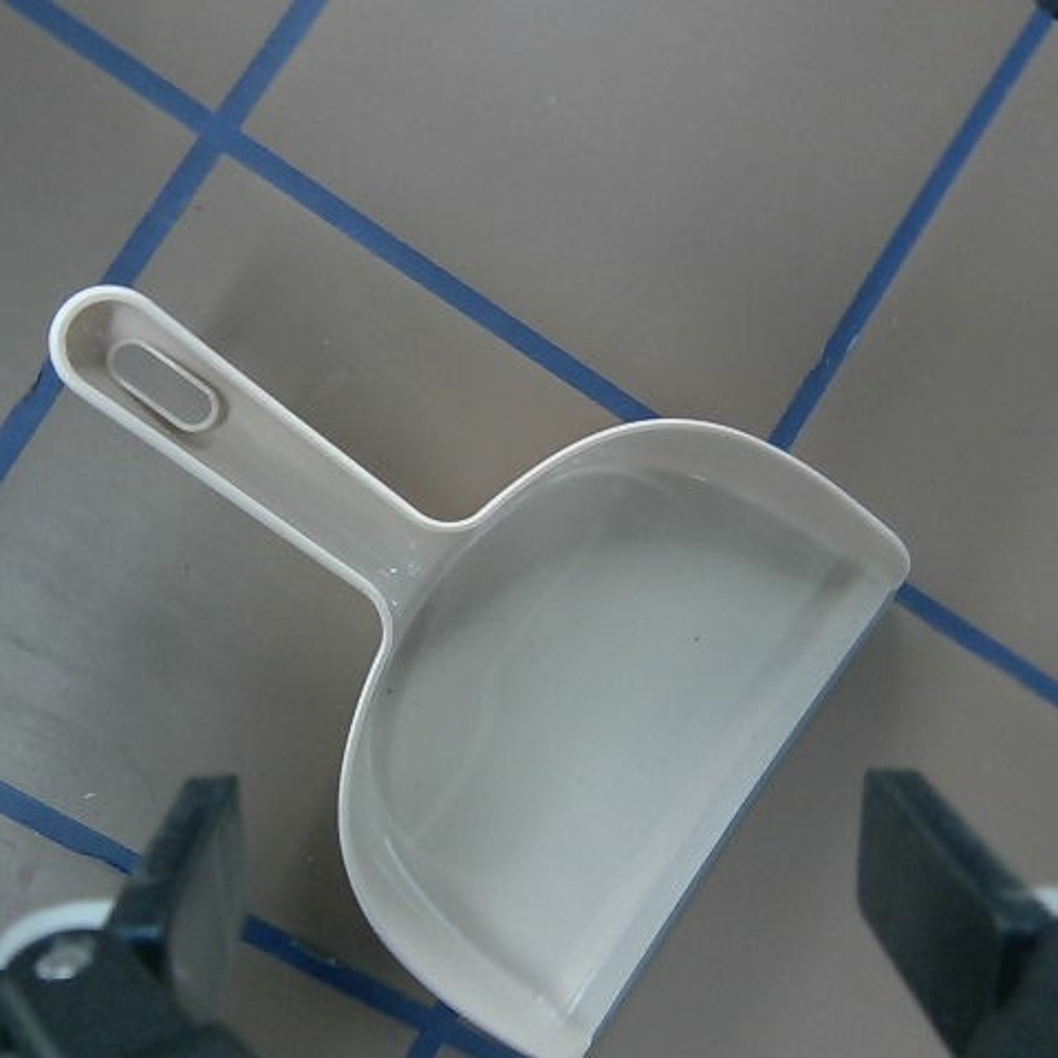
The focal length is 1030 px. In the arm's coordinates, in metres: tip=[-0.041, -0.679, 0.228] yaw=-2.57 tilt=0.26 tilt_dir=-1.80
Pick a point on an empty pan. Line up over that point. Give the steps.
Empty pan: at (611, 706)
Where the gripper would land: (407, 619)
Error right in the image ~ 0.078 m
Error up in the image ~ -0.036 m
Image right, in the arm's axes = (cos(yaw), sin(yaw)) = (cos(-2.57), sin(-2.57)) = (-0.841, -0.541)
Image up, in the arm's axes = (-sin(yaw), cos(yaw)) = (0.541, -0.841)
Move = error right * image right + error up * image up = 0.078 * (-0.841, -0.541) + (-0.036) * (0.541, -0.841) = (-0.085, -0.012) m
Goal = tip + move = (-0.041, -0.679) + (-0.085, -0.012) = (-0.126, -0.691) m
Length of the move = sqrt((-0.085)**2 + (-0.012)**2) = 0.086 m
Lined up before moving (within 0.02 m)? 0.086 >= 0.02, so no
